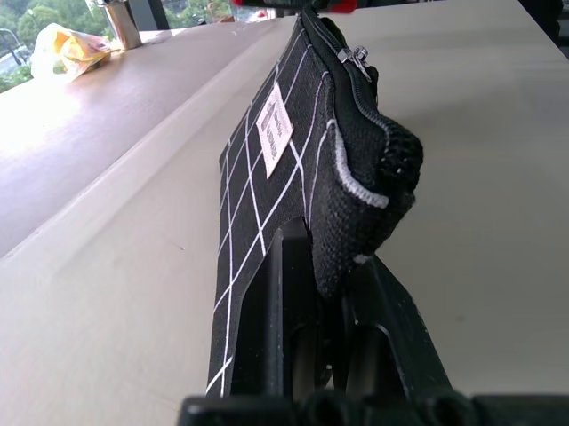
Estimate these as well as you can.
Question: Give the depth of the spot at (44,349) relative to the camera. Answer in a sentence.
Answer: The camera sees the spot at (44,349) at a depth of 14.9cm.

Question: Give the depth of the spot at (345,170) relative to the camera. Answer in a sentence.
Answer: The camera sees the spot at (345,170) at a depth of 6.5cm.

Question: Give the depth of the spot at (290,165) relative to the camera. Answer in a sentence.
Answer: The camera sees the spot at (290,165) at a depth of 13.2cm.

